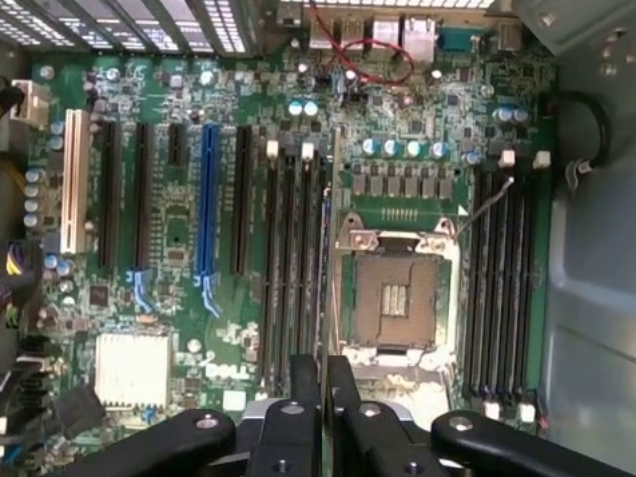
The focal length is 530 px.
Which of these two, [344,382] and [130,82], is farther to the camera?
[130,82]

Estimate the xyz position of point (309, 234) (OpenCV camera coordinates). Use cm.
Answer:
(-0.6, -0.3, 31.9)

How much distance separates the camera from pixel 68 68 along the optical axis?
0.31m

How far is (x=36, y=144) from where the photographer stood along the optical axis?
31.2cm

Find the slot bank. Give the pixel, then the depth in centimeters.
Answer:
(295,258), 32.0 centimeters

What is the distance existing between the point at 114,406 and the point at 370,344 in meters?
0.16

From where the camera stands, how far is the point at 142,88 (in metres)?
0.32

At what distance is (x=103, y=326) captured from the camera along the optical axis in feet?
1.05

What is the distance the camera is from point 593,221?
289 millimetres

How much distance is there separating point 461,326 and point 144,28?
25.1cm

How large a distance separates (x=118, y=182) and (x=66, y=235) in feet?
0.14

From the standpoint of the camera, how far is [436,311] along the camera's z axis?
327 millimetres

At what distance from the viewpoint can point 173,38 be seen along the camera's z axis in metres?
0.28

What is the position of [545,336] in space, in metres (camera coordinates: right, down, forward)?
(0.136, 0.058, 0.328)

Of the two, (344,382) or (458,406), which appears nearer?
(344,382)

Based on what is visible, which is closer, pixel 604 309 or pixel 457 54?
pixel 604 309

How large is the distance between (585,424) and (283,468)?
0.25 meters

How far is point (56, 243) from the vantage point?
0.31 m
